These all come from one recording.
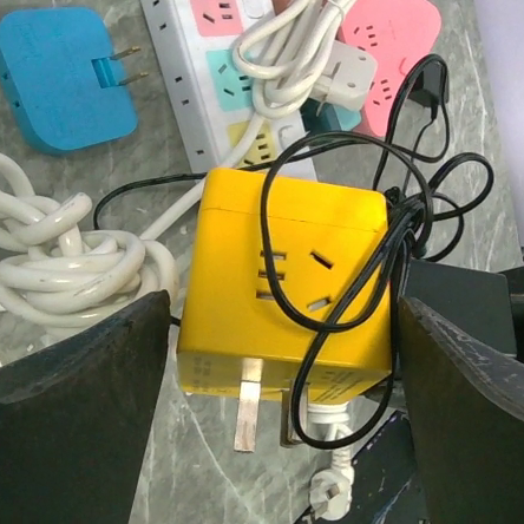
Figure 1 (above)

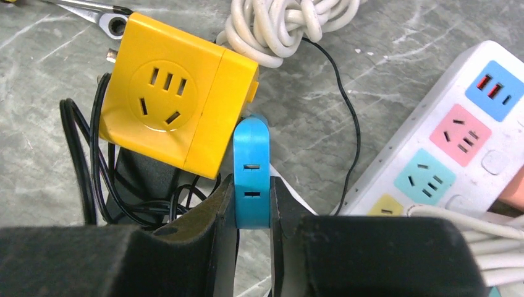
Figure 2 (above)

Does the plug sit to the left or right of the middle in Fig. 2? Left.
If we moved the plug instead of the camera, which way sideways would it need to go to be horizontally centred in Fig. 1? Right.
